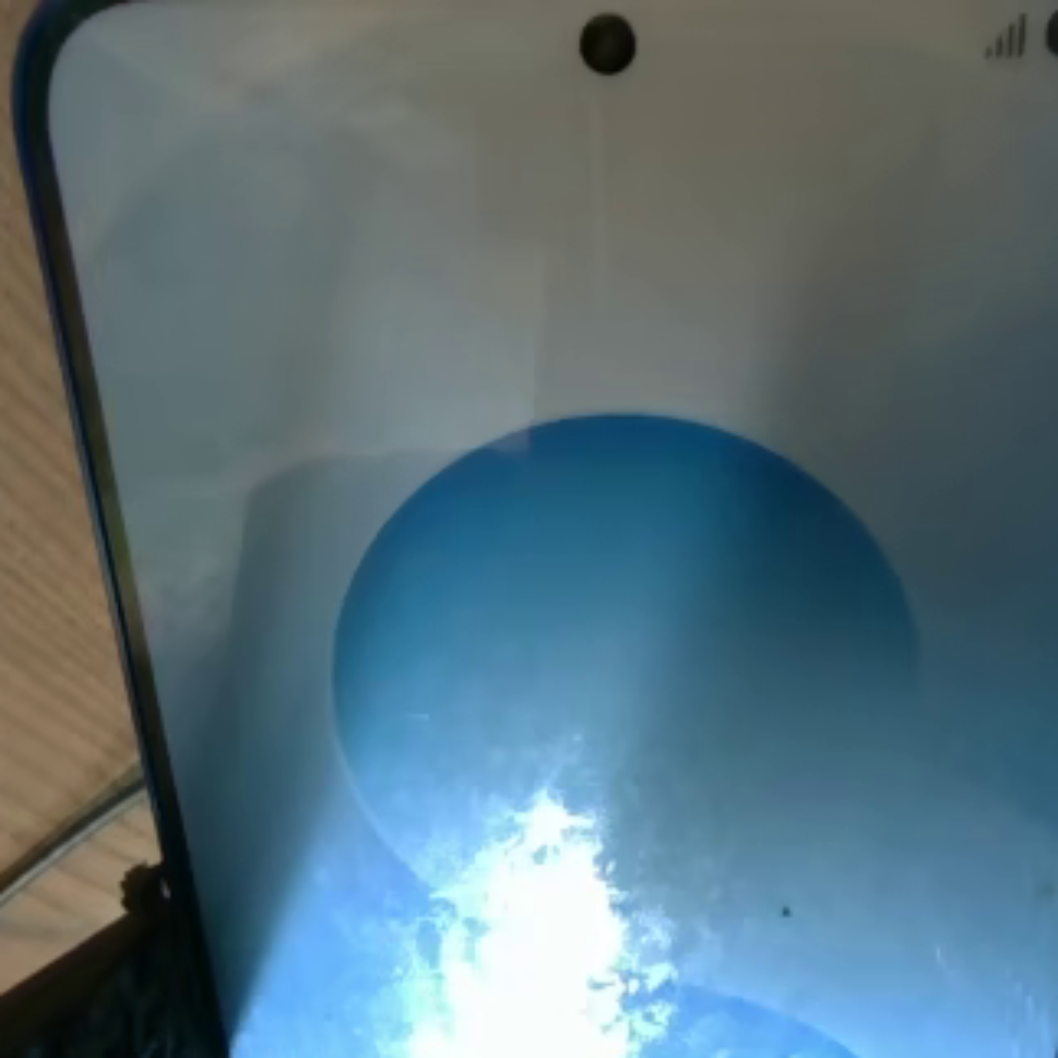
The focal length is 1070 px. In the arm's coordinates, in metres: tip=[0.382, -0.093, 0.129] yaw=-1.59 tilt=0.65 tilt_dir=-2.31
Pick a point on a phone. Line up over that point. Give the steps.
Phone: at (627, 325)
Spot straight below the gripper: (636, 967)
Gap right in the picture ≈ 0.010 m
Gap up in the picture ≈ 0.053 m
Picture right, in the arm's axes = (cos(yaw), sin(yaw)) = (cos(-1.59), sin(-1.59)) = (-0.019, -1.000)
Picture up, in the arm's axes = (-sin(yaw), cos(yaw)) = (1.000, -0.019)
Move = gap right × picture right + gap up × picture up = 0.010 × (-0.019, -1.000) + 0.053 × (1.000, -0.019) = (0.053, -0.011) m
Goal = tip + move = (0.382, -0.093) + (0.053, -0.011) = (0.435, -0.104) m
Length of the move = √(0.053² + (-0.011)²) = 0.054 m
Lined up already (within 0.02 m)? 0.054 ≥ 0.02, so no
